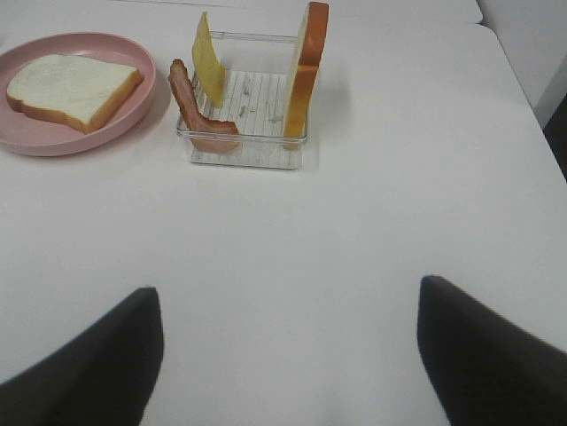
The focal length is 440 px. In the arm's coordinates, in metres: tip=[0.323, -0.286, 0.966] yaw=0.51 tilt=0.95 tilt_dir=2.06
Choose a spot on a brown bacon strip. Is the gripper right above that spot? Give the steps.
Brown bacon strip: pixel (182, 86)
Going straight down, the gripper lands at: (265, 425)
Gap right in the picture ≈ -0.088 m
Gap up in the picture ≈ 0.296 m
Picture right, in the arm's axes = (cos(yaw), sin(yaw)) = (cos(0.51), sin(0.51)) = (0.873, 0.488)
Picture up, in the arm's axes = (-sin(yaw), cos(yaw)) = (-0.488, 0.873)
Move = gap right · picture right + gap up · picture up = -0.088 · (0.873, 0.488) + 0.296 · (-0.488, 0.873) = (-0.221, 0.215) m
Goal = tip + move = (0.323, -0.286) + (-0.221, 0.215) = (0.102, -0.071) m
Length of the move = √((-0.221)² + 0.215²) = 0.308 m
Lined up (within 0.02 m)? 0.308 ≥ 0.02, so no
